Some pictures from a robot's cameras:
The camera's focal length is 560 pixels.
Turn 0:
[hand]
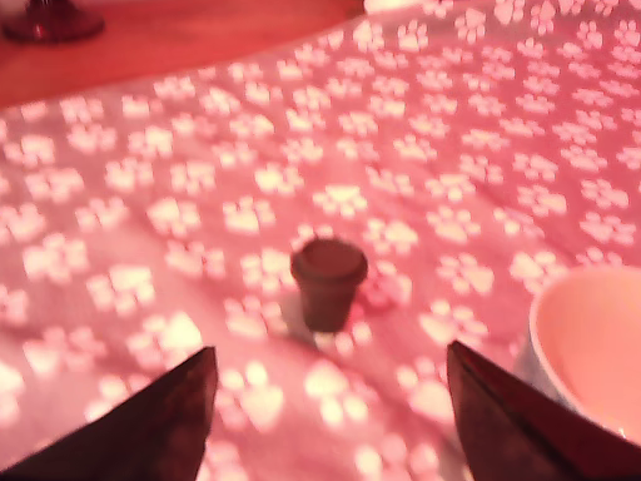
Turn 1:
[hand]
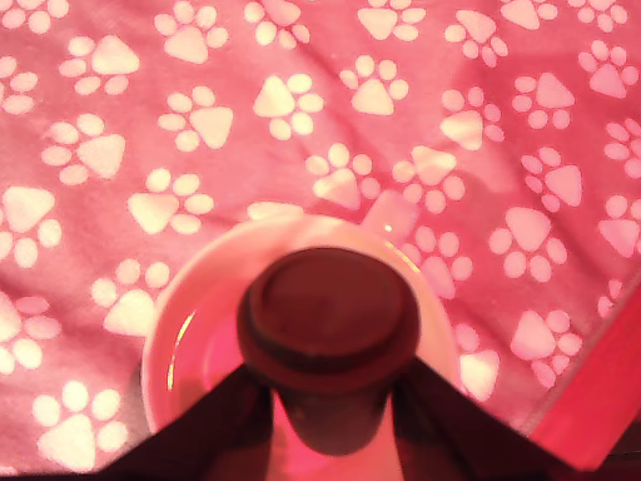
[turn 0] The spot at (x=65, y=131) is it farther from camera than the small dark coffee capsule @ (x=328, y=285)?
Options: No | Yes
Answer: Yes
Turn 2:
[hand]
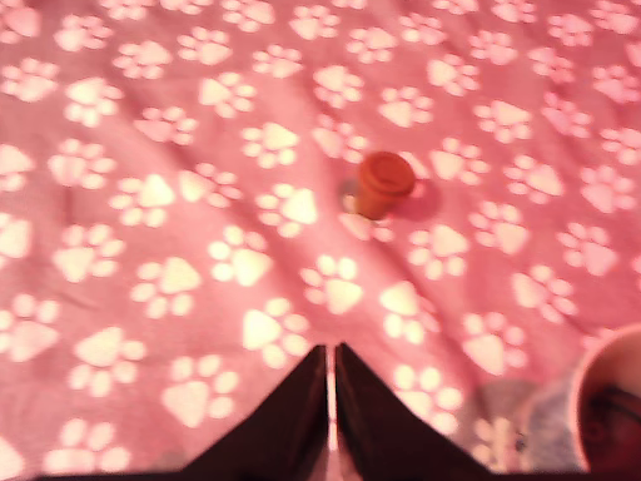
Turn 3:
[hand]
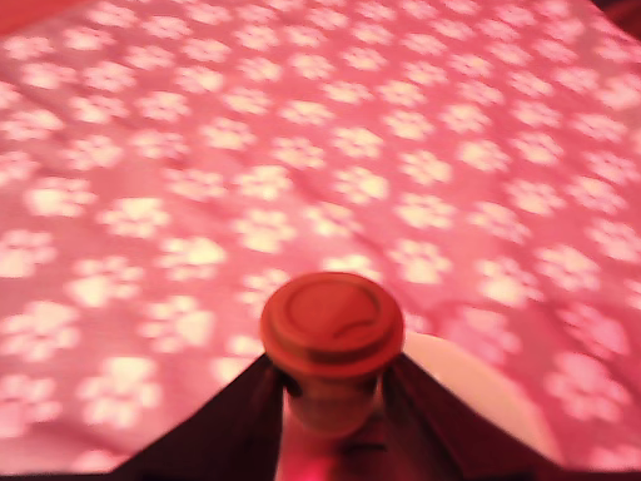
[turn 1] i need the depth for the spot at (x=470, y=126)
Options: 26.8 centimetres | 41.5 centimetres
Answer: 26.8 centimetres
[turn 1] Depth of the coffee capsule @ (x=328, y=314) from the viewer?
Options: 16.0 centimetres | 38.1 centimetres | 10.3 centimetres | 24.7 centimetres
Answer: 10.3 centimetres
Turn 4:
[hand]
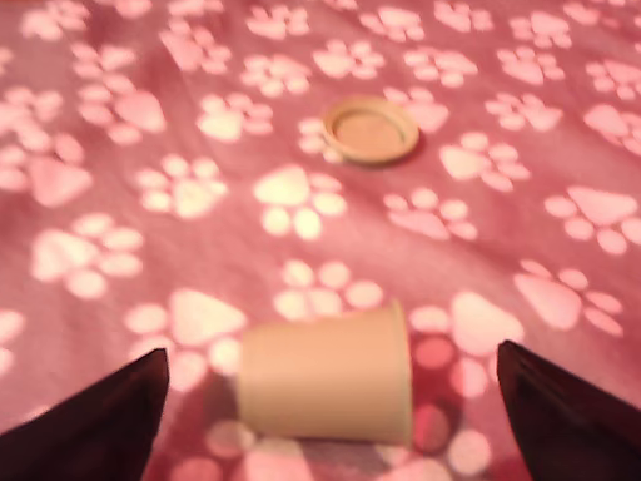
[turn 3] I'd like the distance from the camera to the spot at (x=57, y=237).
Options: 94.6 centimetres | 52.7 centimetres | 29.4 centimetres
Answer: 29.4 centimetres
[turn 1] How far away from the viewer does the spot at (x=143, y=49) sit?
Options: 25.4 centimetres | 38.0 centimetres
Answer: 25.4 centimetres
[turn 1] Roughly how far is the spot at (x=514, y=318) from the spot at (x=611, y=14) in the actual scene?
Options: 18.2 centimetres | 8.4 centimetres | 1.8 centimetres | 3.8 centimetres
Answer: 18.2 centimetres
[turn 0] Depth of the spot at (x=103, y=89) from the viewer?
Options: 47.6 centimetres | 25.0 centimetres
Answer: 47.6 centimetres
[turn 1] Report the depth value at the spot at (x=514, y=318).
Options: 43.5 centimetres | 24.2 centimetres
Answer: 24.2 centimetres
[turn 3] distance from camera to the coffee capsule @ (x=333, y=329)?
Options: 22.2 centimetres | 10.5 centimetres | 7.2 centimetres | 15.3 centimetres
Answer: 10.5 centimetres
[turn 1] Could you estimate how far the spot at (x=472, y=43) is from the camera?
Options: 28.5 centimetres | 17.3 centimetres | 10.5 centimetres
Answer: 28.5 centimetres
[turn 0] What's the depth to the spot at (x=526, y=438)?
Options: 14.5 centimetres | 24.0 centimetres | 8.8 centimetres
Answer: 8.8 centimetres
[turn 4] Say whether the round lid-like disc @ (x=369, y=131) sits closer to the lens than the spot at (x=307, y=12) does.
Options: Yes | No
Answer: Yes
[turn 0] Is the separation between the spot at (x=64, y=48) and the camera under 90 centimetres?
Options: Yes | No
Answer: Yes
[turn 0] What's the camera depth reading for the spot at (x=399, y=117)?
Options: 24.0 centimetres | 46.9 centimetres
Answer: 46.9 centimetres
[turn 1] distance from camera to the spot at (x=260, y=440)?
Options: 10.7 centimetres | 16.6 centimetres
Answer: 10.7 centimetres
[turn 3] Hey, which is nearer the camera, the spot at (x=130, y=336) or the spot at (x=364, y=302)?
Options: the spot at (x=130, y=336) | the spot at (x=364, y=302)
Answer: the spot at (x=364, y=302)
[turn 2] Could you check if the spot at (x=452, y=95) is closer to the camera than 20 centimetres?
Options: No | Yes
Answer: No
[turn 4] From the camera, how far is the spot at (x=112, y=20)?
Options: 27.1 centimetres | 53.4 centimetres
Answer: 27.1 centimetres
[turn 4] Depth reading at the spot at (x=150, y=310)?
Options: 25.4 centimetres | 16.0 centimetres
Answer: 16.0 centimetres
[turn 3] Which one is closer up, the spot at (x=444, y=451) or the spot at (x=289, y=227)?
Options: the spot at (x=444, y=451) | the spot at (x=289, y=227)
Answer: the spot at (x=444, y=451)
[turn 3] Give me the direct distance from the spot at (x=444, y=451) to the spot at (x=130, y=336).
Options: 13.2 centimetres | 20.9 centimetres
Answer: 20.9 centimetres
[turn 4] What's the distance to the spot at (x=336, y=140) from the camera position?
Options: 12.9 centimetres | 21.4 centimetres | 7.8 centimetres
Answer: 21.4 centimetres
